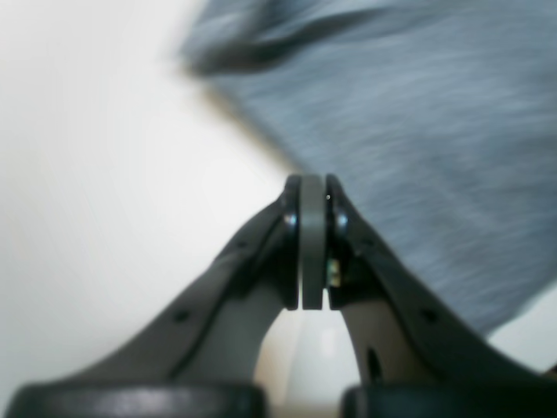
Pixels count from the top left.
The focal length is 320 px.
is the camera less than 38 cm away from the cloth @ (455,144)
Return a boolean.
True

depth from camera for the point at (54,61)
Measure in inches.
~8.9 in

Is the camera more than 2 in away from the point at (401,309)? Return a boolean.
True

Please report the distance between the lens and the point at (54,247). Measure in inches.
~9.4 in

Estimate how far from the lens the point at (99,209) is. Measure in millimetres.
~226 mm

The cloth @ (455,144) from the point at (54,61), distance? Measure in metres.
~0.264 m

